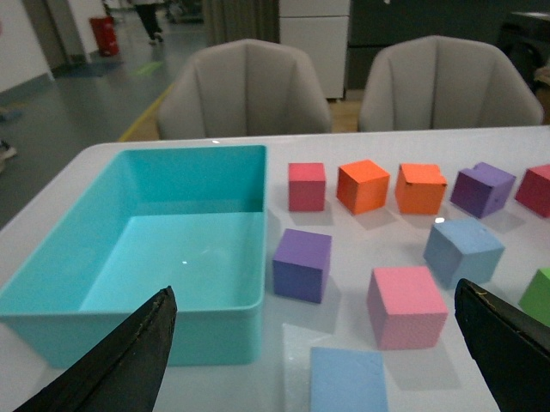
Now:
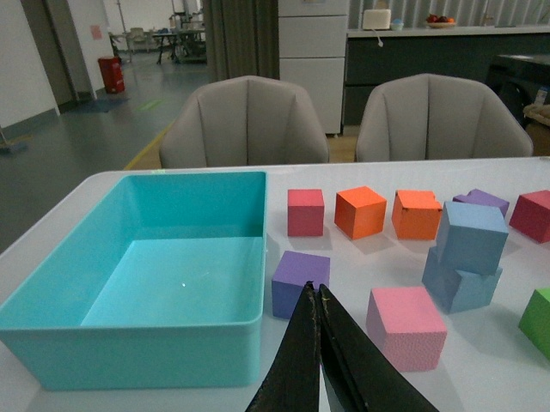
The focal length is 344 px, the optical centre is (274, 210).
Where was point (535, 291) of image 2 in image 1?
[539, 270]
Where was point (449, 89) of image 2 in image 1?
[459, 53]
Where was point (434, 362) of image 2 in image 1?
[433, 341]
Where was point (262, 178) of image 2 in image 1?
[262, 153]
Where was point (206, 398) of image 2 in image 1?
[209, 376]
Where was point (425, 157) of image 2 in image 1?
[431, 126]
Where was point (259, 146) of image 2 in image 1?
[260, 114]
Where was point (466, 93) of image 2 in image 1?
[476, 57]
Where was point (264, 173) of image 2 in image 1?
[264, 147]
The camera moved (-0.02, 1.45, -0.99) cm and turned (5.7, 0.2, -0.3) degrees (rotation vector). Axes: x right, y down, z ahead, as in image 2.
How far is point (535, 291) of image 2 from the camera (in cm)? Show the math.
Match in image 1: (539, 270)
Lens distortion: small
With the camera's turn undone = (539, 270) rotated by (-5.7, -0.2, 0.3) degrees = (543, 307)
Shift in y = 307 - 291 = 16 px
Pixels from centre = 307 - 210 = 97 px
Depth = (focal length * move down - pixels from centre * move ahead) / shift = (344 * 1.45 - 97 * (-0.99)) / 16 = (498.8 - (-96.03)) / 16 = 594.83 / 16 = 37.2 cm
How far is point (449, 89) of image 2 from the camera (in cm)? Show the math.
Match in image 1: (459, 53)
Lens distortion: small
With the camera's turn undone = (459, 53) rotated by (-5.7, -0.2, 0.3) degrees = (451, 94)
Shift in y = 94 - 89 = 5 px, too small to triangulate
Estimated depth ~ 100.1 cm
